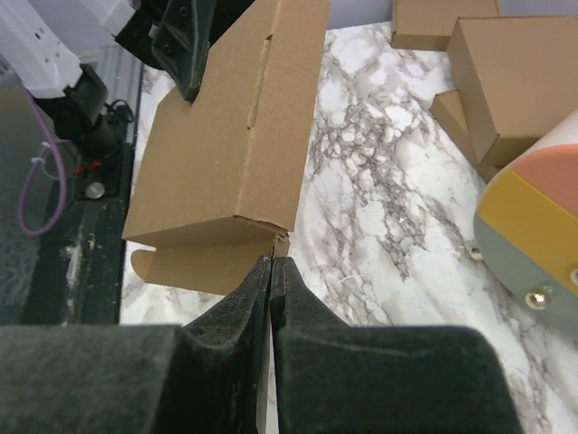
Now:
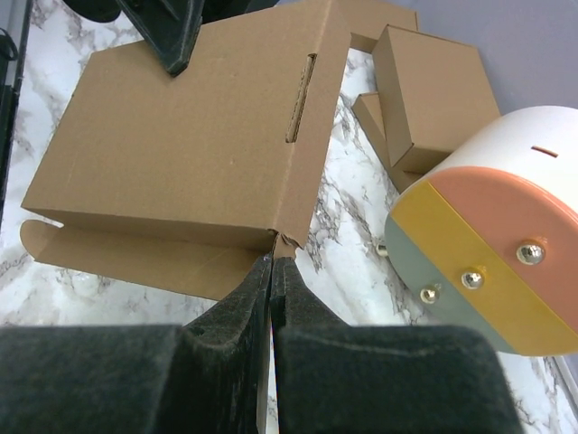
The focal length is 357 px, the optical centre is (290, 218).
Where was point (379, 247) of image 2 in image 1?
[472, 250]
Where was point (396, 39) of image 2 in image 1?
[469, 29]
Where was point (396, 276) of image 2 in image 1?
[497, 281]
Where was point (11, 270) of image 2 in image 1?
[134, 291]
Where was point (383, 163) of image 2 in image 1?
[470, 161]
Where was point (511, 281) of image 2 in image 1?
out of view
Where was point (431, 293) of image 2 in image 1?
[539, 297]
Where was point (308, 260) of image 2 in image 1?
[393, 270]
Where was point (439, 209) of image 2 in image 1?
[529, 199]
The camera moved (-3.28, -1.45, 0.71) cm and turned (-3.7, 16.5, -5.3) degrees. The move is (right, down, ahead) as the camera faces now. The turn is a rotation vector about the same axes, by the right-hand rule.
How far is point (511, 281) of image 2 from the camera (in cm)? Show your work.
Same point in image 1: out of view, so can't triangulate
Estimated depth ≈ 34.9 cm
